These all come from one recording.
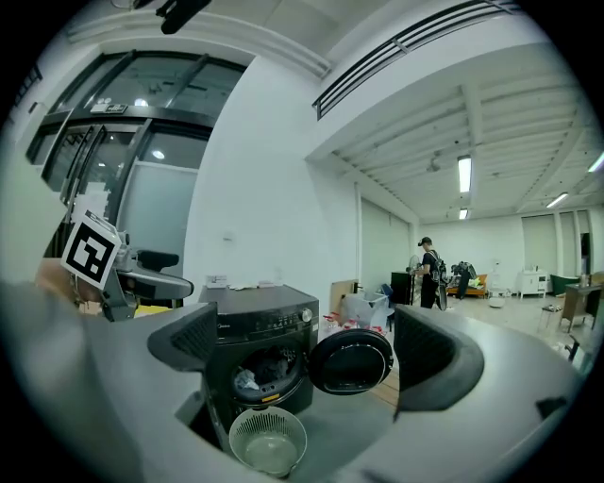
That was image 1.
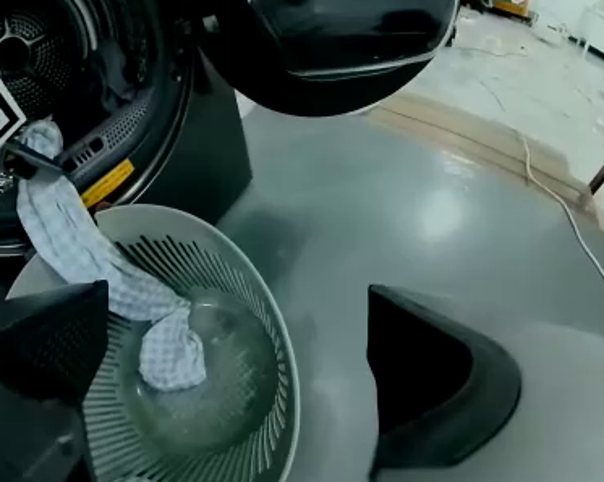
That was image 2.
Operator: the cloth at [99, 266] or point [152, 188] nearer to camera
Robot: the cloth at [99, 266]
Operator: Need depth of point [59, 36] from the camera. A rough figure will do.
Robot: 1 foot
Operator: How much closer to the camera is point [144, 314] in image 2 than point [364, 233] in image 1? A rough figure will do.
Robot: 7 feet
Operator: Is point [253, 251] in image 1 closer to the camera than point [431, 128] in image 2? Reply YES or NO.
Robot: NO
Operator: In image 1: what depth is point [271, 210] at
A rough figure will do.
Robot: 5 feet
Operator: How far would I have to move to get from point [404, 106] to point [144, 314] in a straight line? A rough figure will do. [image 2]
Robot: 4 feet
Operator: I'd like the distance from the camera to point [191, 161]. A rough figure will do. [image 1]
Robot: 4 feet
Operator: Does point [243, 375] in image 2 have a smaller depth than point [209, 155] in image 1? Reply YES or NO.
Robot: YES
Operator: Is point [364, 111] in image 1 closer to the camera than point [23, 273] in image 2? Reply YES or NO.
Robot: NO
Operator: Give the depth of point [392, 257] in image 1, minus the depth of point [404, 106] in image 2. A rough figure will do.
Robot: 8 feet
